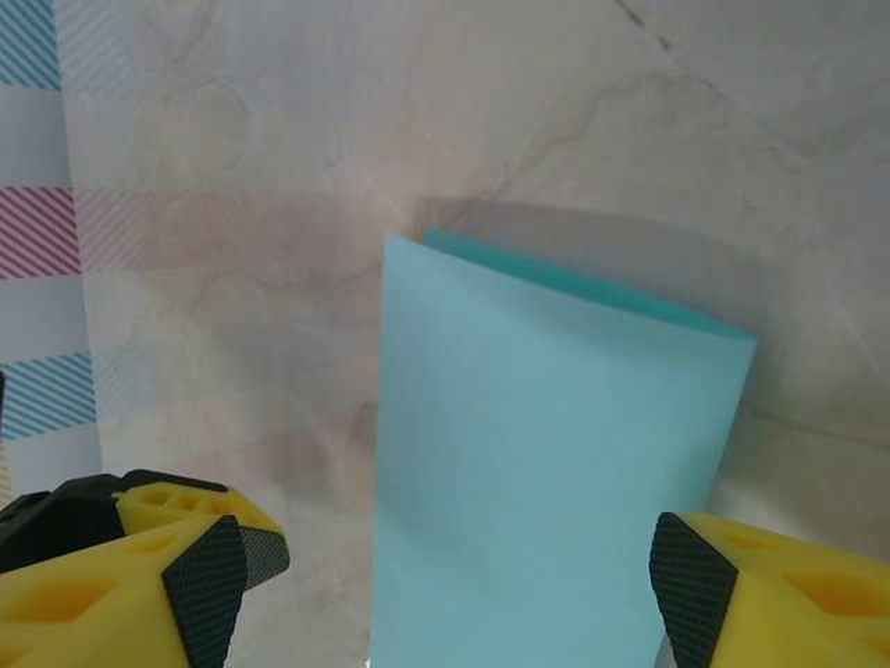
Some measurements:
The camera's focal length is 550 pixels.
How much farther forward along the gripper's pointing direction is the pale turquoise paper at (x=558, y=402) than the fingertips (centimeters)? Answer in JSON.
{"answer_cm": 3.8}
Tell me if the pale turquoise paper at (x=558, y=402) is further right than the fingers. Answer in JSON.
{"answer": true}
